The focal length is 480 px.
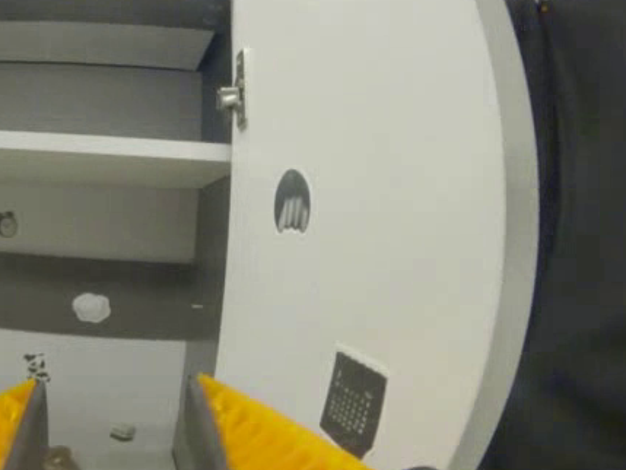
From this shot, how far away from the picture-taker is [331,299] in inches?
7.66

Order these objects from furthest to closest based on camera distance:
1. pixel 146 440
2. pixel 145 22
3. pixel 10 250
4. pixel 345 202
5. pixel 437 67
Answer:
1. pixel 146 440
2. pixel 10 250
3. pixel 145 22
4. pixel 345 202
5. pixel 437 67

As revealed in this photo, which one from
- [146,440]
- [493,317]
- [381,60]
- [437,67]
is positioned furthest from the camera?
[146,440]

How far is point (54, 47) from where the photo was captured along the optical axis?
17.88 inches

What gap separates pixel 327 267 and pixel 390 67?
0.094 metres

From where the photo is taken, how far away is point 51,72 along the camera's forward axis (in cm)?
52.1

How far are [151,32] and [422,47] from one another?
40.3 centimetres

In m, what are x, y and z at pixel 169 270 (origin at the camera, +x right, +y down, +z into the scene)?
(-0.184, 0.054, 0.591)

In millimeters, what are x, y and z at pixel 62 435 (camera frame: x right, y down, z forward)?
(-313, 332, 537)

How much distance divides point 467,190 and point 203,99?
0.524 metres

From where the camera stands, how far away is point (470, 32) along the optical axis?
118 millimetres

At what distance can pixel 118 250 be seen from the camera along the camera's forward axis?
22.22 inches

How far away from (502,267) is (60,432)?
2.104 ft

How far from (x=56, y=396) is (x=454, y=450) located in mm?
588

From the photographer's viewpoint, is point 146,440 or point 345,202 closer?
point 345,202

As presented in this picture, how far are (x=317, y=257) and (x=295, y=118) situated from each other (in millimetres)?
83

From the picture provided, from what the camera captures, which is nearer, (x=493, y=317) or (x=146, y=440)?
(x=493, y=317)

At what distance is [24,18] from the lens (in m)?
0.342

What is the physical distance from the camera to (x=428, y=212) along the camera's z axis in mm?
143

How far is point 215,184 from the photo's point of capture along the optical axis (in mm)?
503

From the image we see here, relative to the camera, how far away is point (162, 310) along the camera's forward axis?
588 mm

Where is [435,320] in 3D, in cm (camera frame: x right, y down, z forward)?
(3.8, 2.8, 13.5)

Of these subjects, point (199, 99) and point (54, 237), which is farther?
point (199, 99)
